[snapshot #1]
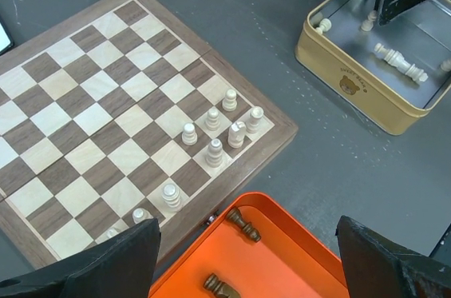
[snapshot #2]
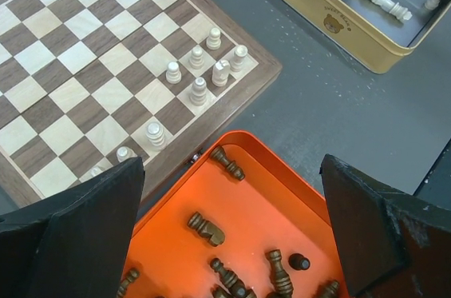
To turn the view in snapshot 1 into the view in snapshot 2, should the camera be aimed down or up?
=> down
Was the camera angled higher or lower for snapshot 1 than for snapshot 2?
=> higher
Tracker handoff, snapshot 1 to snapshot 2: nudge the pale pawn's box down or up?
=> up
